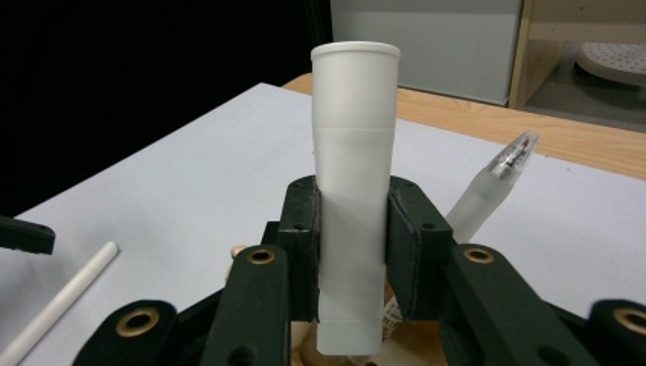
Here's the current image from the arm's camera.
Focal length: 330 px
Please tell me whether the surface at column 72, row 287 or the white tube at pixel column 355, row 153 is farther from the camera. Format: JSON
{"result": "surface at column 72, row 287"}

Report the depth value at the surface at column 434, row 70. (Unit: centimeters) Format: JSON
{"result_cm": 137.6}

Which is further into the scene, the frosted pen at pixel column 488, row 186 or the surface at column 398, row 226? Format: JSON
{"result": "frosted pen at pixel column 488, row 186"}

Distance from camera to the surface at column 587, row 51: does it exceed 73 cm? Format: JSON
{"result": true}

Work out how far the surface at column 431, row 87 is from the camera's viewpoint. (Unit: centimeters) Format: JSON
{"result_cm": 142.6}

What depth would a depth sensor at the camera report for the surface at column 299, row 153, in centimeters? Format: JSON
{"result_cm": 35.1}

